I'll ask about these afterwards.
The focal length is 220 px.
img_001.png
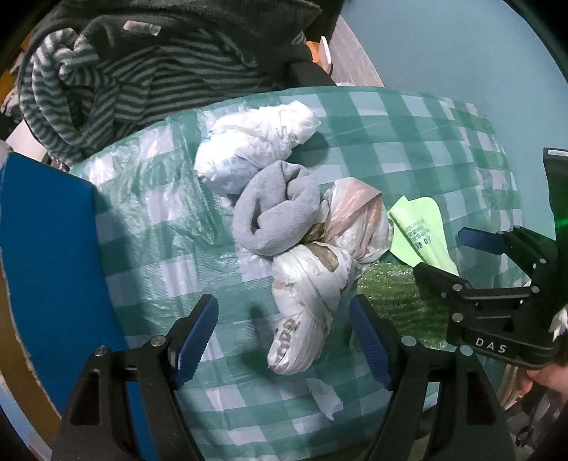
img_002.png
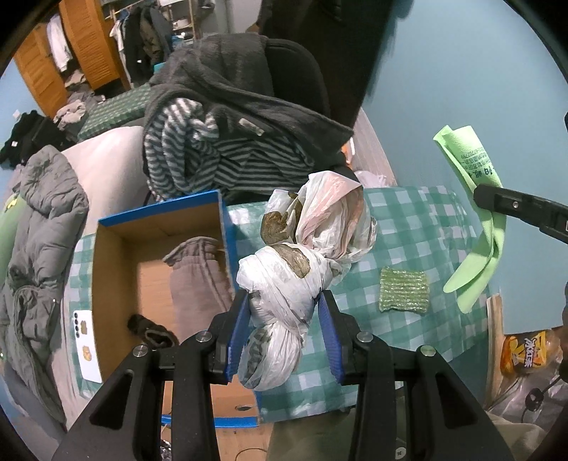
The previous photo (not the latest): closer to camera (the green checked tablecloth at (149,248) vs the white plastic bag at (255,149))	the white plastic bag
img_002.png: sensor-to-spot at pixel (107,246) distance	10.9 inches
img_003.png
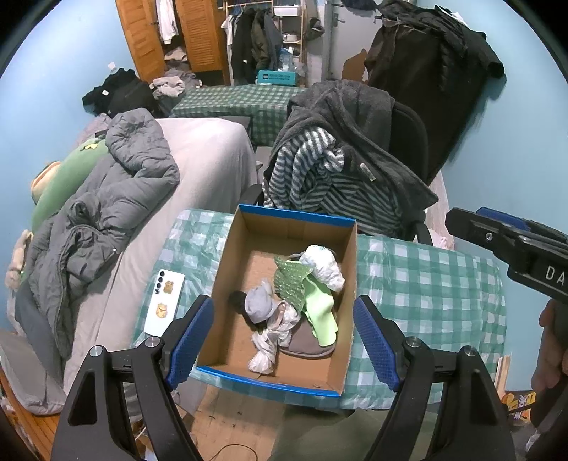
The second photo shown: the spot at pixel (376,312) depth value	13.1 inches
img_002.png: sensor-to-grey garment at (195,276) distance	11.5 inches
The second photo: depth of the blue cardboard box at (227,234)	10.8 inches
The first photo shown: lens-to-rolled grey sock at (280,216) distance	4.7 inches
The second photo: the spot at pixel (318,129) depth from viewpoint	17.5 inches
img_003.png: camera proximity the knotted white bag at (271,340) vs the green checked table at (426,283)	the knotted white bag
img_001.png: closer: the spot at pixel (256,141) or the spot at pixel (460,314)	the spot at pixel (460,314)
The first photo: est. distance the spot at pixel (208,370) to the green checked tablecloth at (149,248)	4.5 inches
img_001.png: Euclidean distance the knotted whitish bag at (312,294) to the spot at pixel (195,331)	2.7 inches
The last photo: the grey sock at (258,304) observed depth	13.5 inches
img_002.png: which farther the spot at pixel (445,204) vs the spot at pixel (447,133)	the spot at pixel (445,204)
